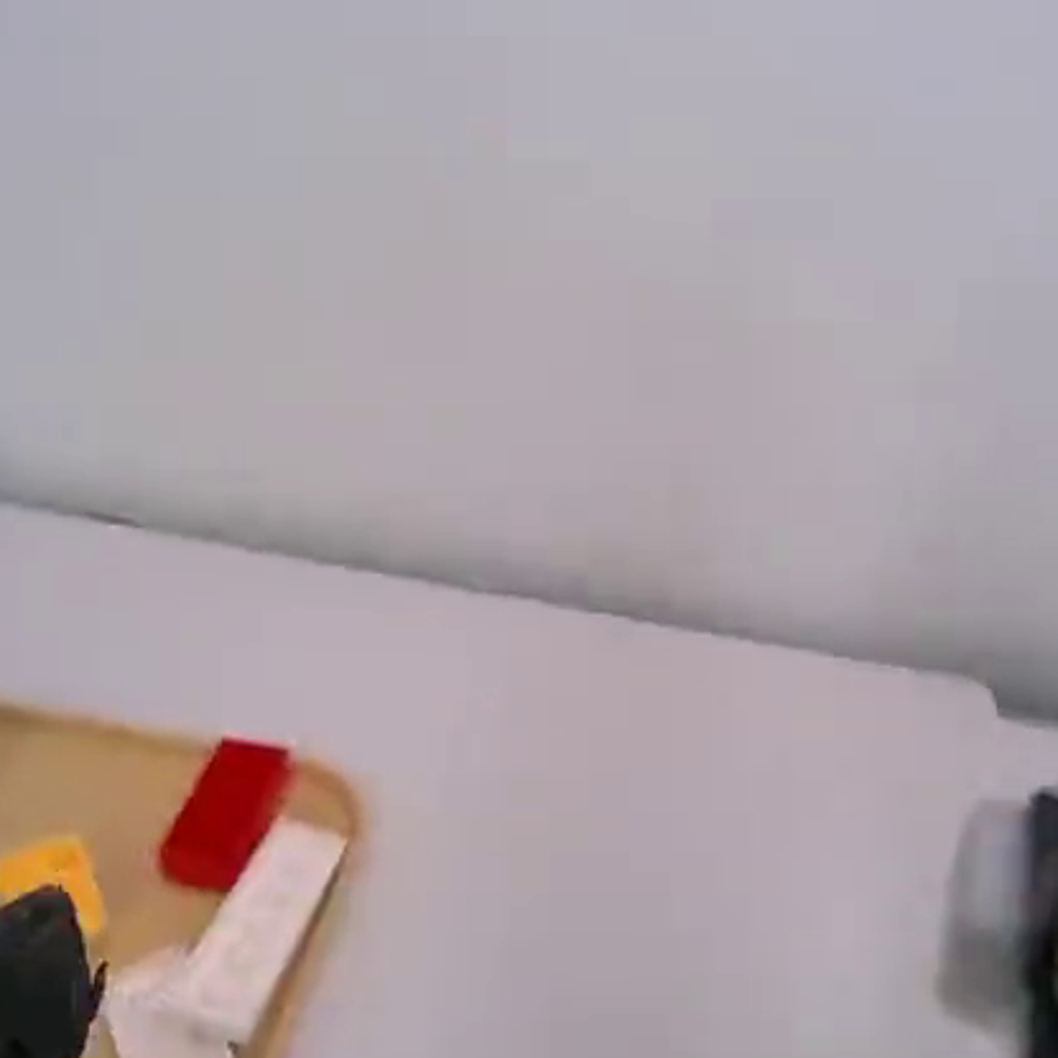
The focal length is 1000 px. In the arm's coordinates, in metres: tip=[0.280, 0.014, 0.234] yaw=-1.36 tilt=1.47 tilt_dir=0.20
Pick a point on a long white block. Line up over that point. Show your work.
Long white block: pixel (271, 913)
Spot straight below the gripper: below the image
Gap right in the image ≈ -0.085 m
Gap up in the image ≈ 0.194 m
Image right, in the arm's axes = (cos(yaw), sin(yaw)) = (cos(-1.36), sin(-1.36)) = (0.209, -0.978)
Image up, in the arm's axes = (-sin(yaw), cos(yaw)) = (0.978, 0.209)
Move = gap right * image right + gap up * image up = -0.085 * (0.209, -0.978) + 0.194 * (0.978, 0.209) = (0.172, 0.124) m
Target = tip + move = (0.280, 0.014) + (0.172, 0.124) = (0.452, 0.138) m
Distance to move = sqrt(0.172^2 + 0.124^2) = 0.212 m
Lined up already (within 0.02 m)? 0.212 >= 0.02, so no
